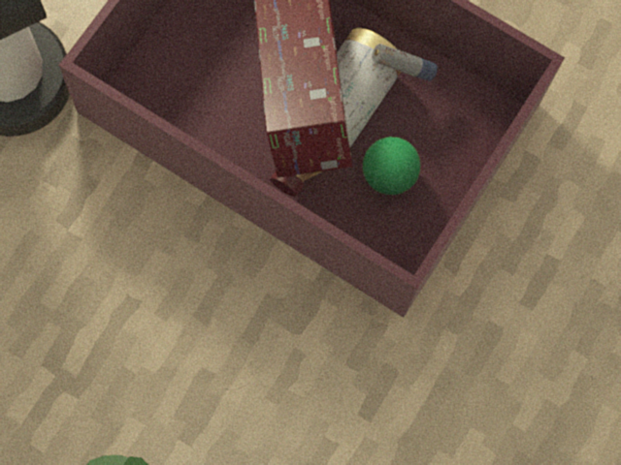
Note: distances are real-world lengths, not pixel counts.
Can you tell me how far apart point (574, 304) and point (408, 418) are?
0.643 ft

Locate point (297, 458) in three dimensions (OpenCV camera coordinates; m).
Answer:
(-0.012, 0.209, 1.231)

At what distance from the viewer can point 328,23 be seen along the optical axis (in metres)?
1.228

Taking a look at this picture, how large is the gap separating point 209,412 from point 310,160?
10.01 inches

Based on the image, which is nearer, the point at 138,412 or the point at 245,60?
the point at 138,412

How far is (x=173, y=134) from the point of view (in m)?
1.187

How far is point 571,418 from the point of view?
4.099 feet

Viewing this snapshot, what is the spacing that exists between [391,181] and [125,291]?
27.3 centimetres

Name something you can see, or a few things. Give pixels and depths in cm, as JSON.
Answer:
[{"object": "battery", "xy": [404, 62], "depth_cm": 126.6}, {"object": "box", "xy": [302, 86], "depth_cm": 118.8}]

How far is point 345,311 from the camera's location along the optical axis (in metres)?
1.270

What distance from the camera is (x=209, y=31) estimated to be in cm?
134.1

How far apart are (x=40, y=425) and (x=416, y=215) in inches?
16.09

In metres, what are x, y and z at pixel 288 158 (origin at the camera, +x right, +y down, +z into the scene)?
(-0.020, -0.067, 1.195)

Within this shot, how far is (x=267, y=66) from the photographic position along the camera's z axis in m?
1.207

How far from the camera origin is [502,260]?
1289mm

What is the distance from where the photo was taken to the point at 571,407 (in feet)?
4.108

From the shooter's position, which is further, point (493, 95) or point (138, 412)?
point (493, 95)
